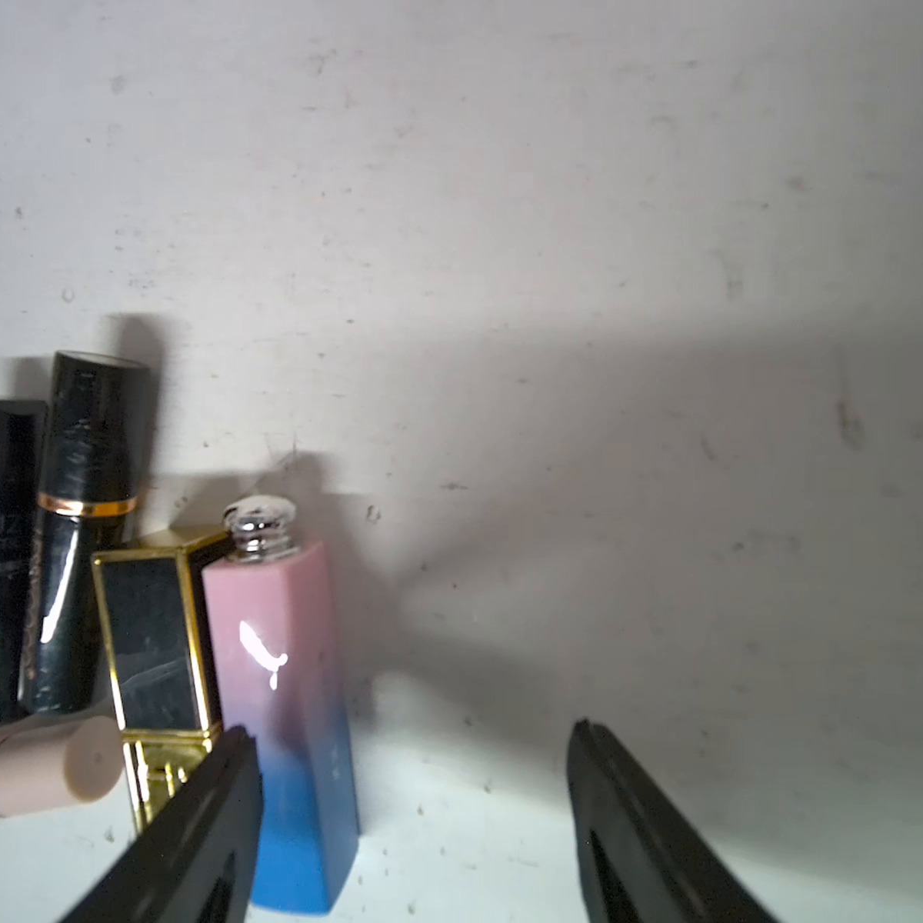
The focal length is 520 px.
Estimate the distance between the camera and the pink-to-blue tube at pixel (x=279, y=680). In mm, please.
104

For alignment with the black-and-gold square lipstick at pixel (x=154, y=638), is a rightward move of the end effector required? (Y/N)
N.

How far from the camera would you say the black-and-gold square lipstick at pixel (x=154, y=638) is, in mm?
108

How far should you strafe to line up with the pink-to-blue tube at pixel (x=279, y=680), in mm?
left: 28

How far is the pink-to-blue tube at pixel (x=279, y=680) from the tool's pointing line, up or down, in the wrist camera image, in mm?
up: 4

